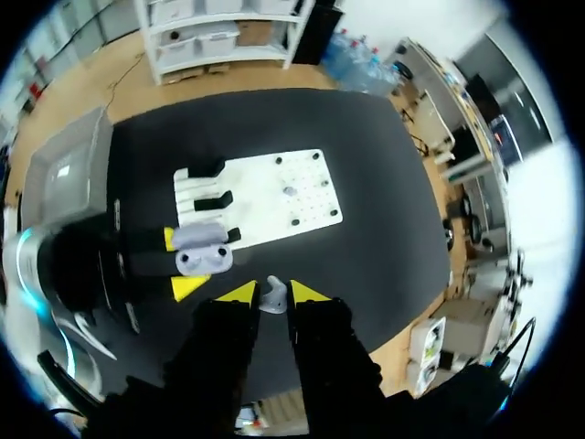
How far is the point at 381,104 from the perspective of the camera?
0.498 metres

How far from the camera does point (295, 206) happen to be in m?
0.350

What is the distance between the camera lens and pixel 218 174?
1.044 feet

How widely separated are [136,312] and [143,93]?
68.90 inches

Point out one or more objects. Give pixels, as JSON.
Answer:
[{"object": "small earbud", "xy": [271, 300]}]

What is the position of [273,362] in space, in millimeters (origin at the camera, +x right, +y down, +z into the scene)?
(-13, 282, 285)

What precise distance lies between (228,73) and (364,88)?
118.9 cm

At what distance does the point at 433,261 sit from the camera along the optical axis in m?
0.416

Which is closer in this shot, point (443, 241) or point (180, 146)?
point (180, 146)

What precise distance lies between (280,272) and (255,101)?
0.370m

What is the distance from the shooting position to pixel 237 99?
1.251 ft

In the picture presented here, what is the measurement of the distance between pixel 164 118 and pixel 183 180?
17.5cm

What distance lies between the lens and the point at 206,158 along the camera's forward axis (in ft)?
1.109

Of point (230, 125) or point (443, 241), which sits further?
point (443, 241)

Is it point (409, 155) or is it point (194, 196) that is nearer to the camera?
point (194, 196)

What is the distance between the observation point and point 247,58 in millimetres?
1220

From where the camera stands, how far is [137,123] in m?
0.319

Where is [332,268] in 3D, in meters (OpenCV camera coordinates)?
(0.097, 0.104, 0.347)
